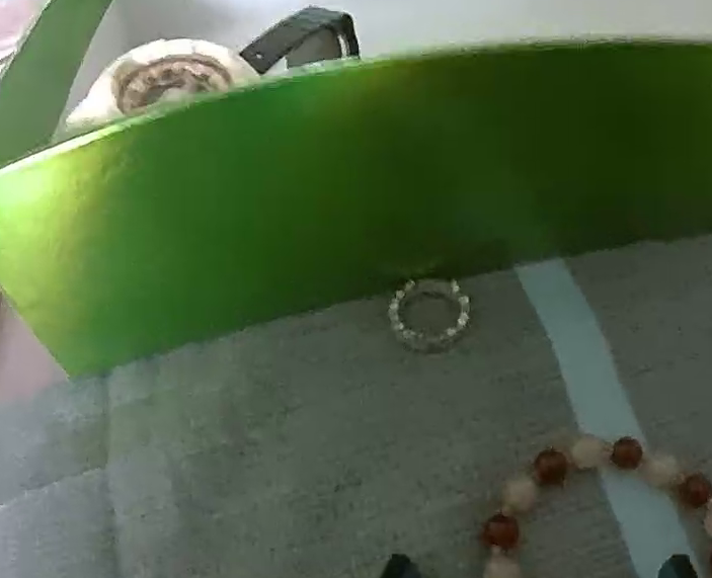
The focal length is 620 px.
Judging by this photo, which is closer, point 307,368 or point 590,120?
point 590,120

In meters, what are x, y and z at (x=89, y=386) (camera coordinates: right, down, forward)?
(-0.078, 0.024, 0.168)

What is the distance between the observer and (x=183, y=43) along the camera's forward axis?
0.146m

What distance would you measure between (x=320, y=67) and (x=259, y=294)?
65 millimetres

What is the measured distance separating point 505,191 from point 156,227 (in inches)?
3.32

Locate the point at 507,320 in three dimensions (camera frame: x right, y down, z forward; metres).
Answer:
(0.041, 0.008, 0.165)

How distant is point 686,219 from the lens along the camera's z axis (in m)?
0.172

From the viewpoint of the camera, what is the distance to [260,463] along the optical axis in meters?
0.146

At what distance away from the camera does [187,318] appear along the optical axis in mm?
164

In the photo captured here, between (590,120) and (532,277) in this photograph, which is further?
(532,277)

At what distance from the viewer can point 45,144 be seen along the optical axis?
17.9 centimetres

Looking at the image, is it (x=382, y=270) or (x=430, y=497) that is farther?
(x=382, y=270)

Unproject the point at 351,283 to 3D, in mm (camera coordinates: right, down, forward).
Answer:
(-1, -1, 169)

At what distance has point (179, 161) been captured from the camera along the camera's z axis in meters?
0.127

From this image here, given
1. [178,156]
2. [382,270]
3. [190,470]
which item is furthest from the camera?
[382,270]

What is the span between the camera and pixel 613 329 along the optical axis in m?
0.159

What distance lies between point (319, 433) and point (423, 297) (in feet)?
0.158

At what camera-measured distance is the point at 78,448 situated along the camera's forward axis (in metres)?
0.155

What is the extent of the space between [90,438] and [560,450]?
124 mm

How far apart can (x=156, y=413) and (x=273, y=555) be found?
0.052 metres

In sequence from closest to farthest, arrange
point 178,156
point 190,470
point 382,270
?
point 178,156 < point 190,470 < point 382,270

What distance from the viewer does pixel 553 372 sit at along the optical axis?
0.152 meters

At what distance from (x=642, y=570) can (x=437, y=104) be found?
11.2 cm
